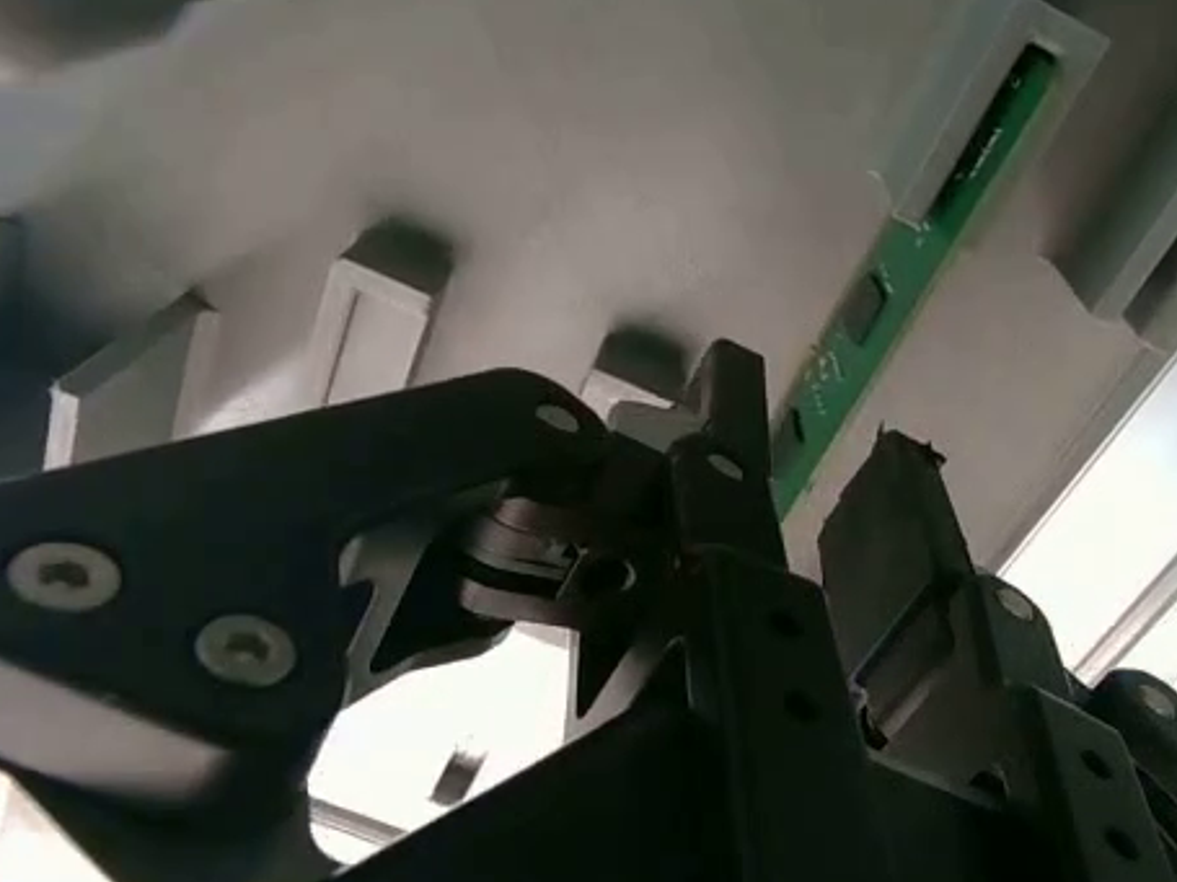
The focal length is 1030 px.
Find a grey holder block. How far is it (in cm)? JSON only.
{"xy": [997, 21], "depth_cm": 14.4}
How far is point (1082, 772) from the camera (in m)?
0.092
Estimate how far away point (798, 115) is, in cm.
16.9
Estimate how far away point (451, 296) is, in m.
0.186
